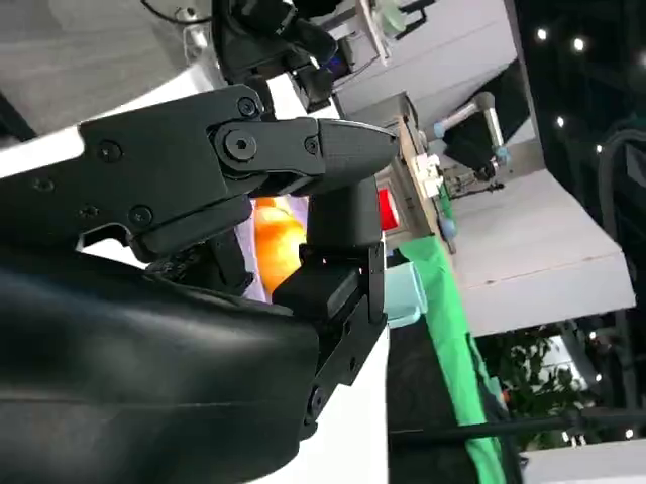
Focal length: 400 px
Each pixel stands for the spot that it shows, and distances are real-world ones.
> How far are the spot at pixel (444, 28) and the spot at pixel (480, 84) from each other? Tell me briefly.
Roughly 1.5 feet in a straight line.
> Can you see whether the spot at pixel (526, 386) or the spot at pixel (575, 234) is farther from the camera? Answer in a sentence.
The spot at pixel (526, 386) is the more distant one.
> How far does the camera sit from the spot at pixel (444, 28)? Tell me briefly.
8.5 feet, roughly.
> what depth is the spot at pixel (480, 84) at
Answer in a sentence.
That's 9.0 feet.
> Between the spot at pixel (575, 234) and the spot at pixel (511, 378), how far is it? Tell me briefly.
Straight line: 6.7 feet.
